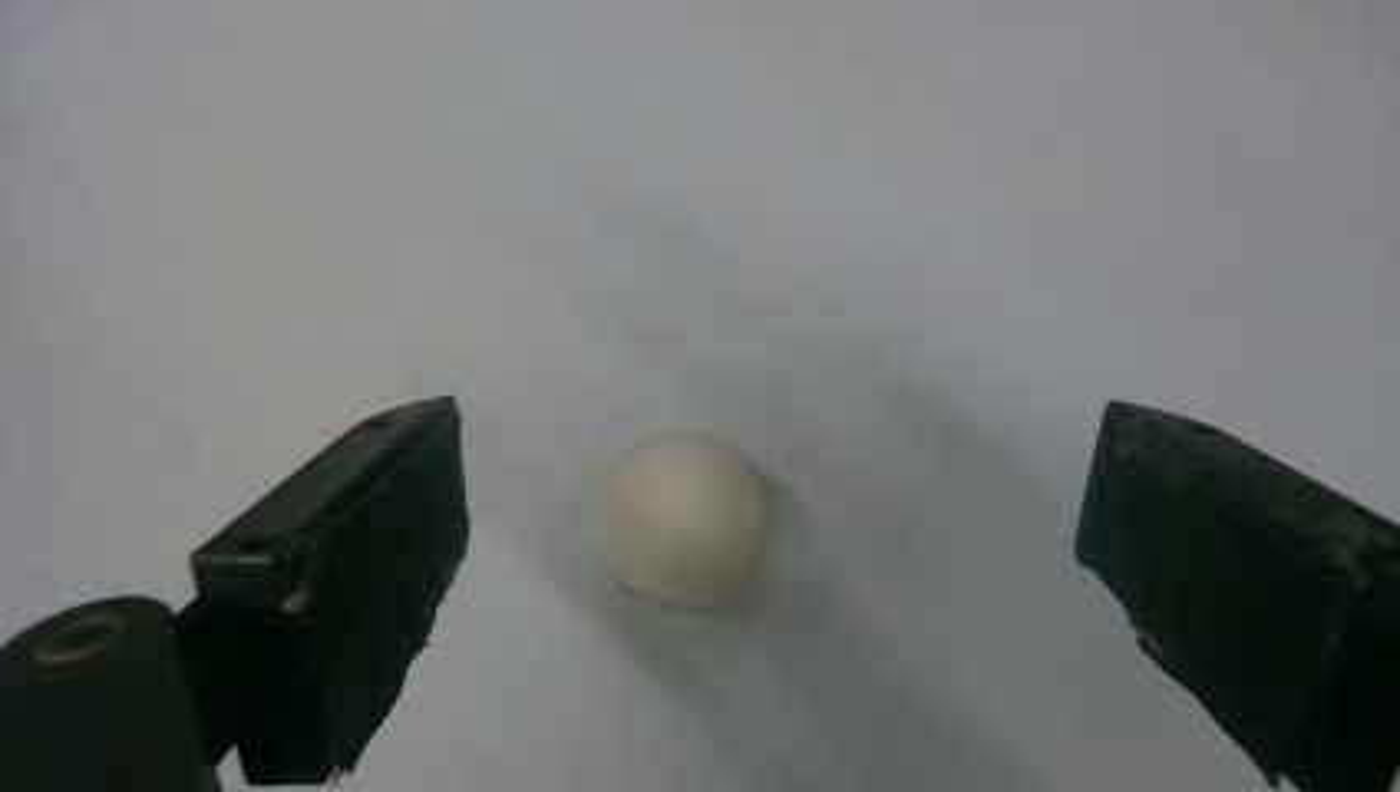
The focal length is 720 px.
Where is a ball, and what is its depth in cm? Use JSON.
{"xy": [681, 516], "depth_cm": 15.2}
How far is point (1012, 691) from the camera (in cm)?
17.0
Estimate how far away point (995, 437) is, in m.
0.194
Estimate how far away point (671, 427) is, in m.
0.198
